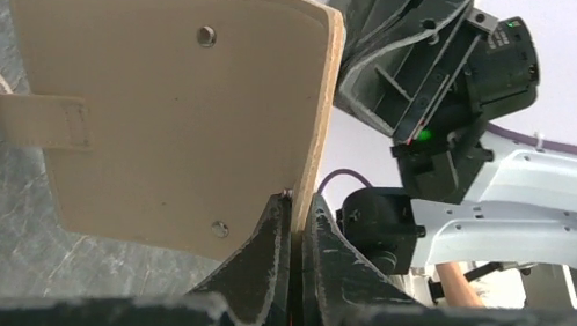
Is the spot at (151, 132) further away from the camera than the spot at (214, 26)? Yep.
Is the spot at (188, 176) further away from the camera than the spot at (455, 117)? Nope.
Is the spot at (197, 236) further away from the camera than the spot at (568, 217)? Nope.
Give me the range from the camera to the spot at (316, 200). In this image, the depth of the spot at (316, 200) is roughly 13.5 centimeters.
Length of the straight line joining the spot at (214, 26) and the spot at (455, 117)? The distance of the spot at (214, 26) from the spot at (455, 117) is about 28.4 centimeters.
